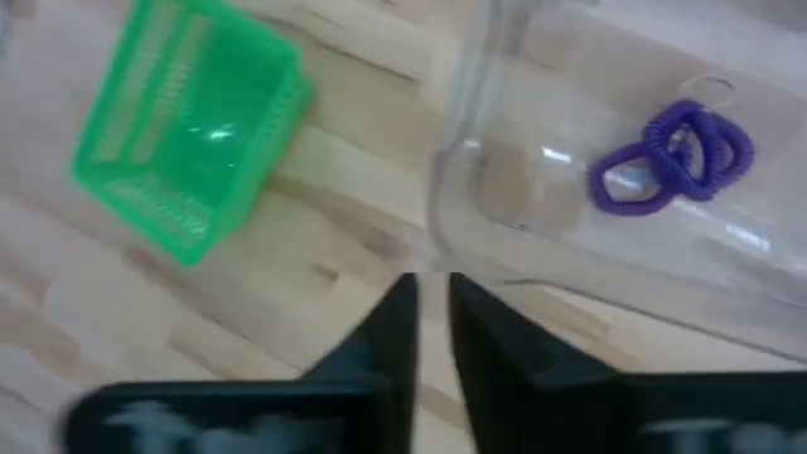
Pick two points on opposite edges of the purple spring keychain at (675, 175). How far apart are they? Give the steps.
Real size: about 4.6 cm
Edge pixels: (643, 132), (694, 200)
Size in pixels = sqrt((694 - 643)^2 + (200 - 132)^2) = 85 px
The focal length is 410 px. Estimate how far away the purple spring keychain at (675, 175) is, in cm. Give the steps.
Distance = focal length * real size / size in pixels = 410 * 4.6 / 85 = 22.2 cm
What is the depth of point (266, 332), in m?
0.321
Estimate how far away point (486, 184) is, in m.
0.270
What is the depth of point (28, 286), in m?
0.370
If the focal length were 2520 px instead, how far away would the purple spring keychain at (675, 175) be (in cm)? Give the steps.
Distance = focal length * real size / size in pixels = 2520 * 4.6 / 85 = 136.4 cm
